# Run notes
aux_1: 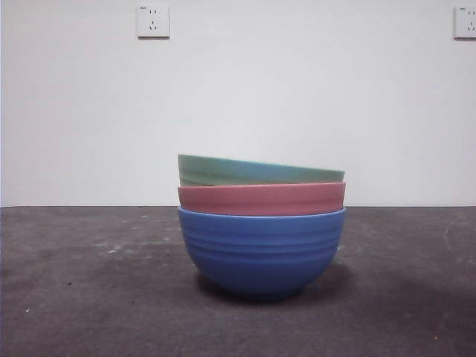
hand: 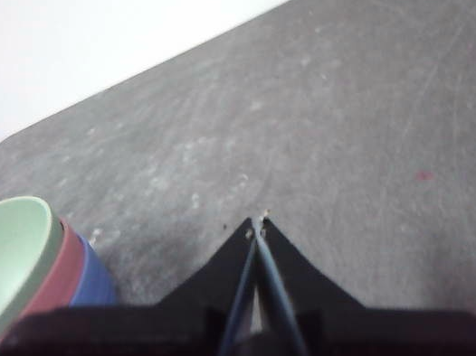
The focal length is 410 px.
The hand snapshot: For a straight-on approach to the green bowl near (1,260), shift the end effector 194 mm left and 118 mm down.
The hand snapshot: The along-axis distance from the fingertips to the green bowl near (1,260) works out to 154 mm.
